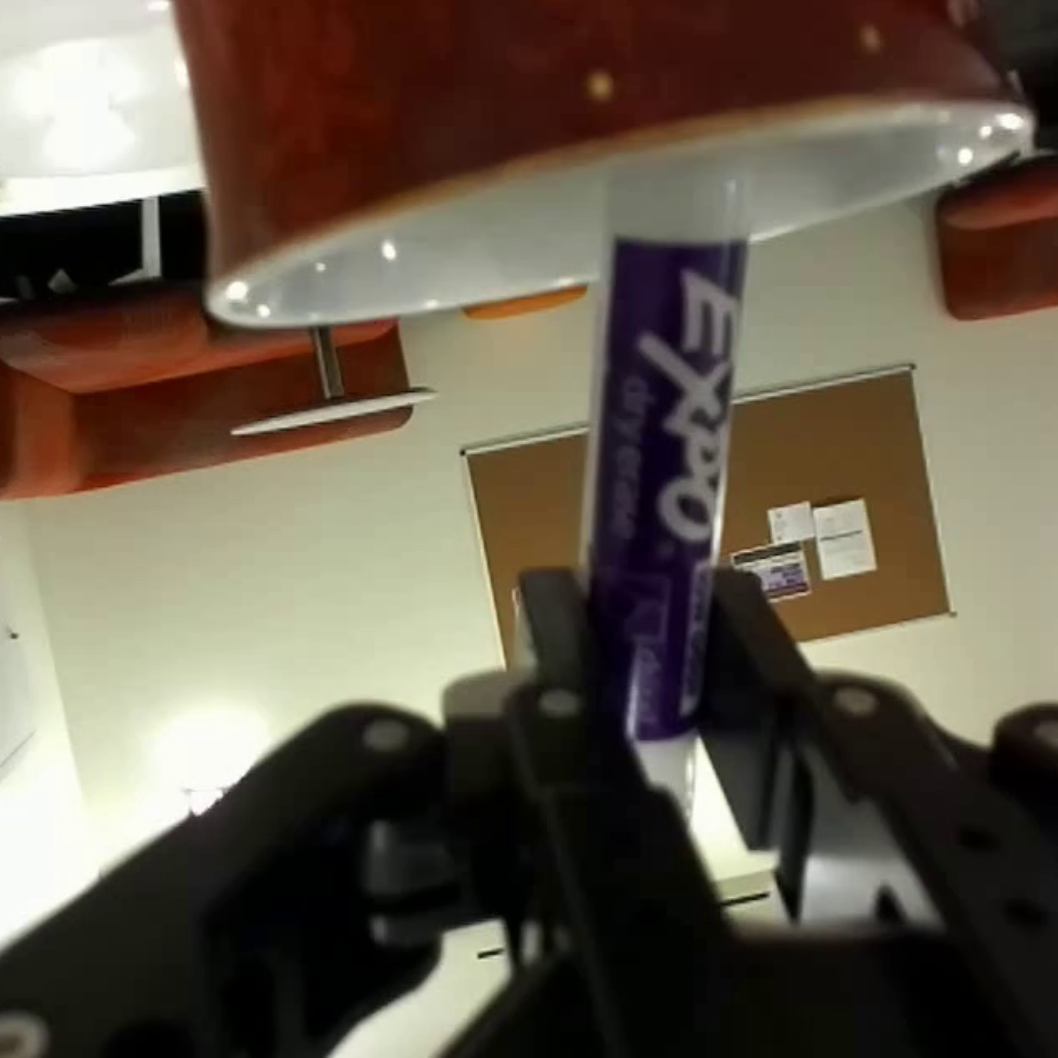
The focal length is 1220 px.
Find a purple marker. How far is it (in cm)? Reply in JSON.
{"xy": [671, 318], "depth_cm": 13.3}
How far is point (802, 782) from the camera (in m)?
0.127
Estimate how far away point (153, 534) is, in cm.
464.5
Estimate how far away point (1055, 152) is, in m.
4.449
